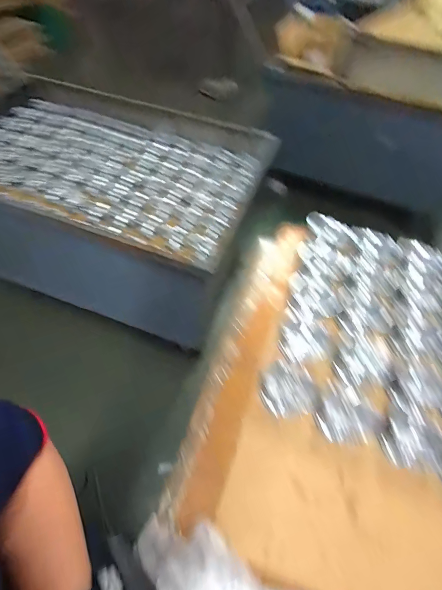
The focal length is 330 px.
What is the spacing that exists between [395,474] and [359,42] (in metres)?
2.519

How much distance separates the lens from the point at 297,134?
6.999 ft

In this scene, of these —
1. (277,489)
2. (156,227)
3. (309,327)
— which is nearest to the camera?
(277,489)

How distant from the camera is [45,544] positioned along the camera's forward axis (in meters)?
0.275

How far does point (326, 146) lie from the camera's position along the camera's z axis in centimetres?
213.4

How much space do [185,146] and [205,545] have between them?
53.30 inches

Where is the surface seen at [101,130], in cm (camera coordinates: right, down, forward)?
(-50.6, -67.8, 136.5)

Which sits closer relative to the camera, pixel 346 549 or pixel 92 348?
pixel 346 549

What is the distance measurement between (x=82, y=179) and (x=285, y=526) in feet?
3.903

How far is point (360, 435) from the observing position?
47.6 cm

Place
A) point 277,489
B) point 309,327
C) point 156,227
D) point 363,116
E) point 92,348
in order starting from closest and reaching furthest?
point 277,489 → point 309,327 → point 156,227 → point 92,348 → point 363,116

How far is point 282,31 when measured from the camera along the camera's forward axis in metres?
1.775

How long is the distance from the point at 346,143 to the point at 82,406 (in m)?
2.076

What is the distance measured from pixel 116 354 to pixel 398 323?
1.124m

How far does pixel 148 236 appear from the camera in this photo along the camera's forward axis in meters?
1.074

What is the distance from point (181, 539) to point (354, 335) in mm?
412

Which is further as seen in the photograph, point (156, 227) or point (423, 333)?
point (156, 227)

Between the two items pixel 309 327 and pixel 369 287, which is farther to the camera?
pixel 369 287

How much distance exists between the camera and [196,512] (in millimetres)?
422

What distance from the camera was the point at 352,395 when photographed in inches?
20.01

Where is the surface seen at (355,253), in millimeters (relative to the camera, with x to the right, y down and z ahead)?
(268, -81, 694)

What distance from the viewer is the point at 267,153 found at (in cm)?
128.7

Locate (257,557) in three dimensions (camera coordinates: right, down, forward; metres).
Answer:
(0.044, 0.333, 0.396)
